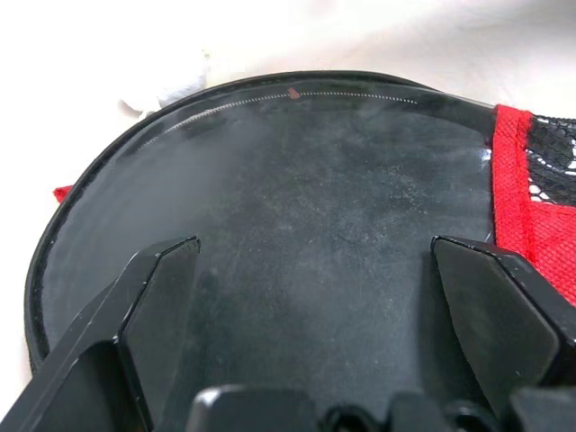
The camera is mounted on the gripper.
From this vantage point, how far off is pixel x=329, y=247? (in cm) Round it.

The depth is 11 cm.

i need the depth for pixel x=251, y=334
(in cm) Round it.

10 cm from the camera.

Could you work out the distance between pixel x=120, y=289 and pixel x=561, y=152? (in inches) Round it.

Just about 5 in.

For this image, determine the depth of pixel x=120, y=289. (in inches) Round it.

Roughly 3 in.

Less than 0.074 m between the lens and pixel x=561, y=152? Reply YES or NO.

NO

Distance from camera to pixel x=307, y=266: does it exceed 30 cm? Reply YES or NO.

NO

